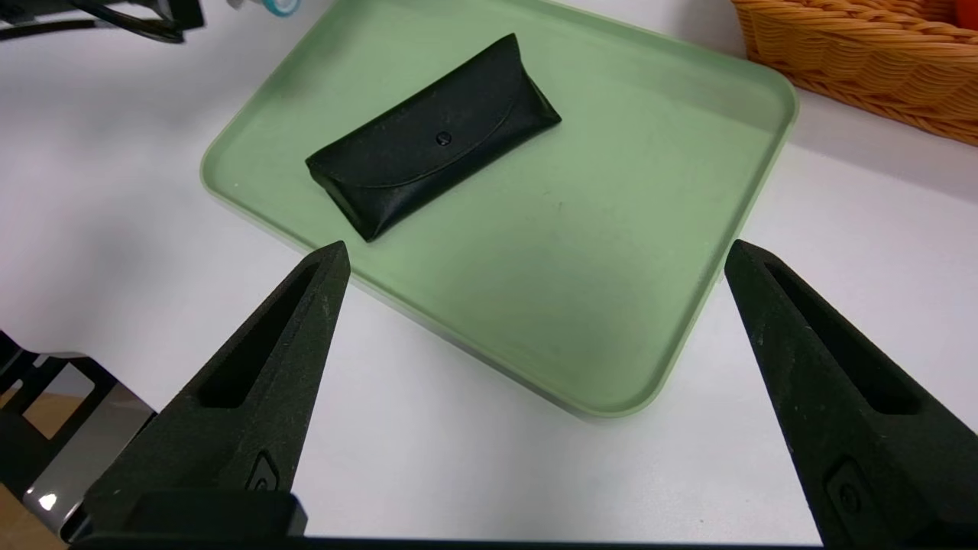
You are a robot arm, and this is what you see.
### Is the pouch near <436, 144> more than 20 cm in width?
No

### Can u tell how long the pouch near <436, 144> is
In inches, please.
I'd guess 6.4 in.

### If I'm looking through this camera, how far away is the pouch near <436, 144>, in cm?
Somewhere near 33.2 cm.

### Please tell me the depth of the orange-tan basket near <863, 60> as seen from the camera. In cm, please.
I'd estimate 28.8 cm.

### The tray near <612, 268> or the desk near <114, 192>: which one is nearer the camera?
The tray.

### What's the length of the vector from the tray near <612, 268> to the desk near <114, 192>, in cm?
Just about 41.1 cm.

